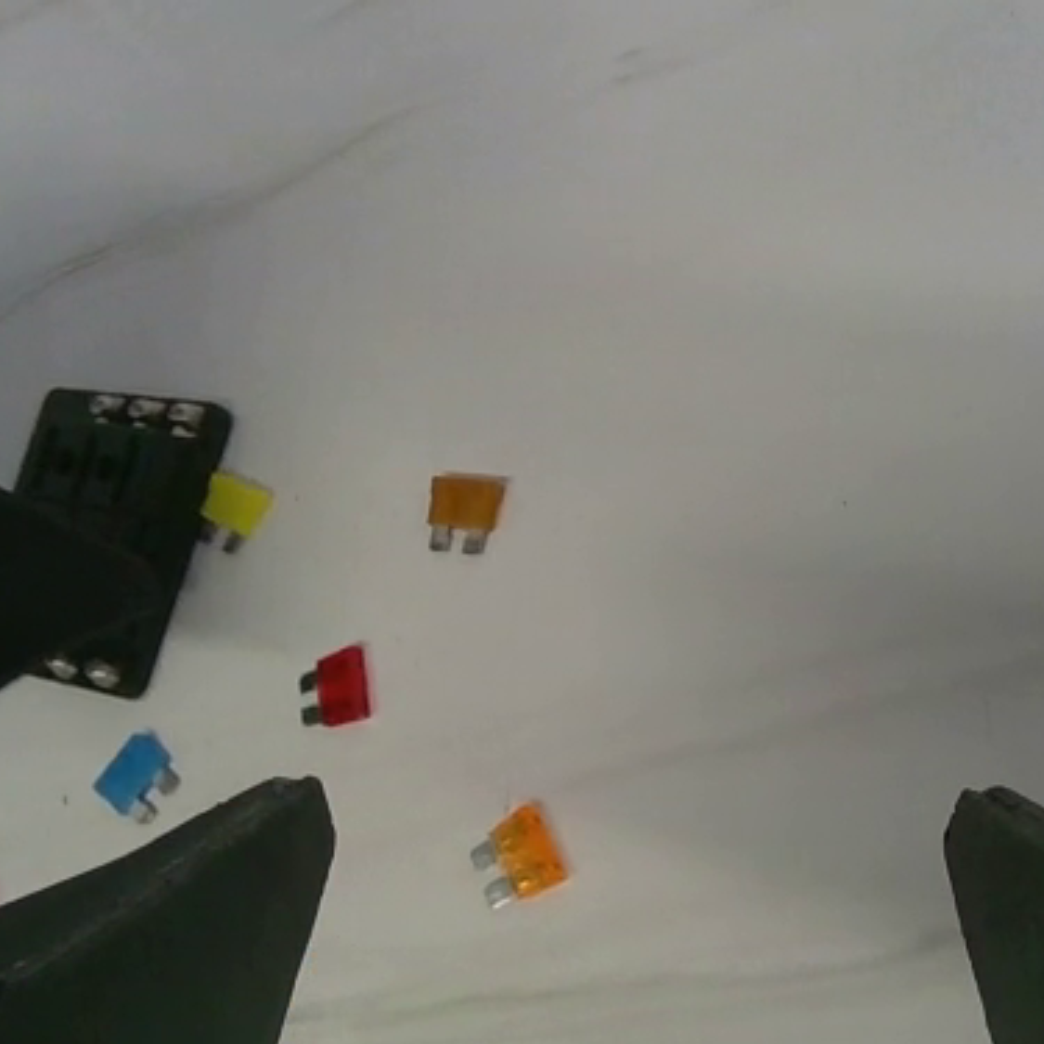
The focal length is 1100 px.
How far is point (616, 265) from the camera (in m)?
0.277
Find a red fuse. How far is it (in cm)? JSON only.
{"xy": [338, 680], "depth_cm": 27.5}
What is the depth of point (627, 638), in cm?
25.3
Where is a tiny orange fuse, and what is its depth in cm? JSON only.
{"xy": [524, 850], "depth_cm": 25.0}
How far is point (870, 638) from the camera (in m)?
0.236
